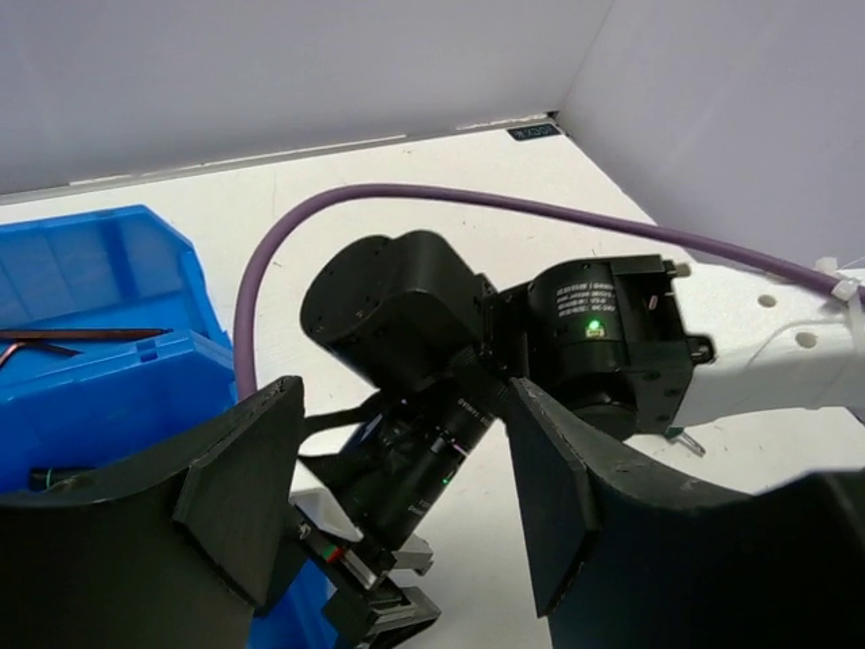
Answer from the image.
Q1. gap between jaw tips and the blue bin @ x=112, y=267? Give it in cm. Answer in JSON.
A1. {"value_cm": 44.5}

